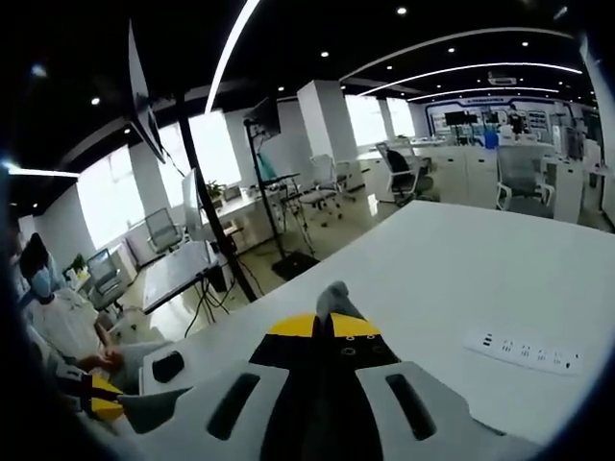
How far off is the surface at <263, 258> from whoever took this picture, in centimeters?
238.2 centimeters, roughly.
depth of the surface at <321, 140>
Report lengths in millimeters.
4047 millimeters, roughly.
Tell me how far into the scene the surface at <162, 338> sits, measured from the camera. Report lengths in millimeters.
The camera is 1300 millimeters from the surface at <162, 338>.
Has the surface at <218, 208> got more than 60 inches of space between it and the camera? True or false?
true
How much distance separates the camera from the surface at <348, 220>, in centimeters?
That's 282.7 centimeters.
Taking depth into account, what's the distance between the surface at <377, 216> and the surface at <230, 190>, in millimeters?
Just about 2079 millimeters.
